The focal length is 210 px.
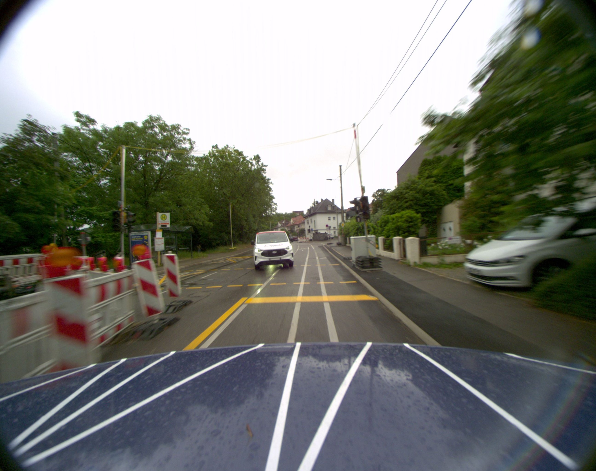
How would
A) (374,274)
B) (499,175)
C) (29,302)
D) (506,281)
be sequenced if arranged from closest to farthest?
(29,302), (499,175), (506,281), (374,274)

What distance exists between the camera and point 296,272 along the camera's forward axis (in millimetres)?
9619

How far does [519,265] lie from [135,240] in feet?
56.6

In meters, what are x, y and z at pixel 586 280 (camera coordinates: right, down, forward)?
(4.19, 0.62, 3.05)

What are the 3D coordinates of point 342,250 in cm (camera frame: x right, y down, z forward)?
(431, 124, 2068)

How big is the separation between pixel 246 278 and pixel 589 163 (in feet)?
29.5

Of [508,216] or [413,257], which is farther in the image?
[413,257]

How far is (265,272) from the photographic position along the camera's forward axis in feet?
33.8

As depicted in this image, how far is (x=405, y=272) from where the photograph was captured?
8246 millimetres

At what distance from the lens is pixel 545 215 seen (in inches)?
150

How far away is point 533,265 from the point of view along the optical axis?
163 inches

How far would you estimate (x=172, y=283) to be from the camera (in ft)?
15.2

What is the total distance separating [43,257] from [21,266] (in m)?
0.73

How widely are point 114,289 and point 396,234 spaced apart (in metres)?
11.0

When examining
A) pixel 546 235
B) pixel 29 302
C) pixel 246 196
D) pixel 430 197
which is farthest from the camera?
pixel 246 196

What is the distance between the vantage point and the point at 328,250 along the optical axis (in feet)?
71.6

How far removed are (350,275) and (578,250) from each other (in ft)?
18.5

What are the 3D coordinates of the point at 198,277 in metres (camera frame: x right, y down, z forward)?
(-4.70, 1.87, 9.80)

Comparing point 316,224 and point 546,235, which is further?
point 316,224

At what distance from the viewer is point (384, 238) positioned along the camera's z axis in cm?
1248

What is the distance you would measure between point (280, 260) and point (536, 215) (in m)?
8.18

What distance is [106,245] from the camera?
14938mm

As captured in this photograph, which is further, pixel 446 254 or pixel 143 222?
pixel 143 222
